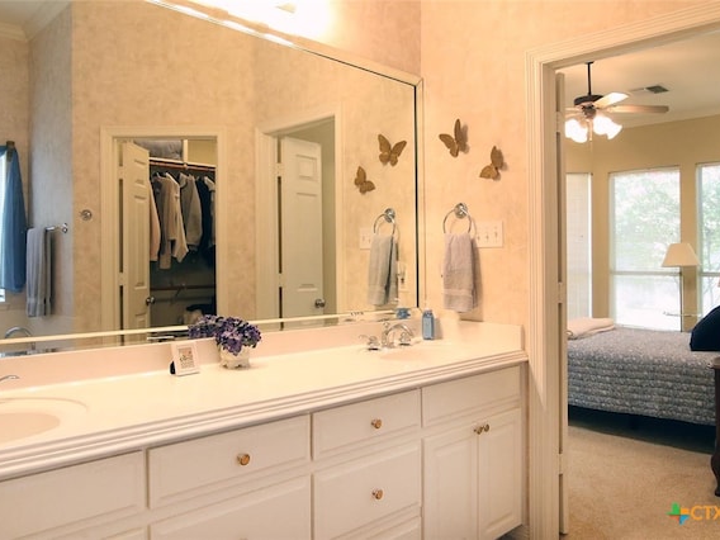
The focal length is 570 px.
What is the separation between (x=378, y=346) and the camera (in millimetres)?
2497

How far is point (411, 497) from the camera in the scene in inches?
76.4

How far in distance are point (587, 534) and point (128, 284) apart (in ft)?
7.22

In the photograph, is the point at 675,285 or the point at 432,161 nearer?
the point at 432,161

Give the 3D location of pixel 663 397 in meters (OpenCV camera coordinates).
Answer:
(1.96, 0.82, 3.64)

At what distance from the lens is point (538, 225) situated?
240 centimetres

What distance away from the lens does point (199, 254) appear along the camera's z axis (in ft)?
6.89

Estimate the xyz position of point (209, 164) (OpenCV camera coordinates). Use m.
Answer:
(-0.56, -0.39, 2.12)

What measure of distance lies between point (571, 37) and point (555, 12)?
141 mm

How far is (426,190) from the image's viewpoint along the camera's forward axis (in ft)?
9.36

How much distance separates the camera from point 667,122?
5982mm

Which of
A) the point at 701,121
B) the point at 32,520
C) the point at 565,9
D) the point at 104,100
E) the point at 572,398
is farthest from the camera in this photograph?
the point at 701,121

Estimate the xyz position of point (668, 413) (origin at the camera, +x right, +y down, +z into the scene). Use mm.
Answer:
(1983, 924, 3625)

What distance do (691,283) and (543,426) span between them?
433 centimetres

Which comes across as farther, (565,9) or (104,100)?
(565,9)

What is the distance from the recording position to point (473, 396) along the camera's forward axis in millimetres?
2196

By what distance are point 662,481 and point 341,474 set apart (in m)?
2.27

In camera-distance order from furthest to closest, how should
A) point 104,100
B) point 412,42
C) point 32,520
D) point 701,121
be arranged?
1. point 701,121
2. point 412,42
3. point 104,100
4. point 32,520

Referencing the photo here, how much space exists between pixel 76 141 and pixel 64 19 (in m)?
0.37

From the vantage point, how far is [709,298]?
574 centimetres

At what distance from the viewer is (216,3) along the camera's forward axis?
82.5 inches

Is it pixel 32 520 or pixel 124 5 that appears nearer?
pixel 32 520

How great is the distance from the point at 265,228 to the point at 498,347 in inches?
43.4
